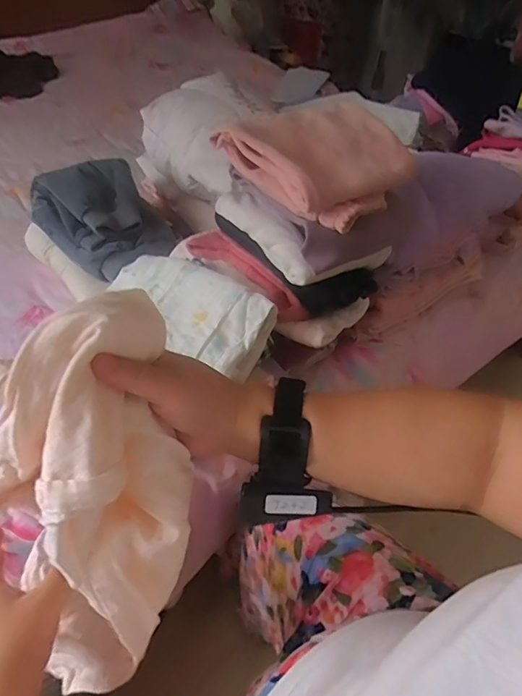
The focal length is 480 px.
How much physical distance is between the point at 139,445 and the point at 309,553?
0.304m

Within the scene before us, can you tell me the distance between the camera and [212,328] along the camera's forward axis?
0.604 meters

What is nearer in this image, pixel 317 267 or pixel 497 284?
pixel 317 267

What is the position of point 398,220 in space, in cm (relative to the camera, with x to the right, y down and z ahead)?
(19.8, -18.3, 69.2)

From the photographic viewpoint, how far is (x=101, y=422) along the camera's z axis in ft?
0.992

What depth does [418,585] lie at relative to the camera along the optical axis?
47.9 cm

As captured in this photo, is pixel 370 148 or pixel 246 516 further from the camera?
pixel 370 148

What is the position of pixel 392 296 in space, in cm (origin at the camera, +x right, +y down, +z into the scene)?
(22.3, -8.6, 81.7)

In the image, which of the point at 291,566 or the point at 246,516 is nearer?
the point at 246,516

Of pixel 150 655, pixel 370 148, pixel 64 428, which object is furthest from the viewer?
pixel 150 655

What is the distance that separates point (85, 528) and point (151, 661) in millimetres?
792

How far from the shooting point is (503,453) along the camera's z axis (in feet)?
1.072

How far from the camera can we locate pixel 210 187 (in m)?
0.873

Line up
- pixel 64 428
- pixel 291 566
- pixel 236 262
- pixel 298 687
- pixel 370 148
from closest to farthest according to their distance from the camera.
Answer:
pixel 64 428
pixel 298 687
pixel 291 566
pixel 370 148
pixel 236 262

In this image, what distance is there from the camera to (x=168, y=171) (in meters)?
0.983

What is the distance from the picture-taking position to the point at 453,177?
81.3 cm

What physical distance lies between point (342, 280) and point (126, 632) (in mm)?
480

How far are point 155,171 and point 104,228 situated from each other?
293mm

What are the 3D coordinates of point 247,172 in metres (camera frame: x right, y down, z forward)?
(-0.017, -0.226, 0.621)

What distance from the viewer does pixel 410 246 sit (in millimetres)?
781

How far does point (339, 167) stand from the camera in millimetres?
580

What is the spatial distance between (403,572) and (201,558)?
43.5cm

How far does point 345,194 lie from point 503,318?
0.624 metres
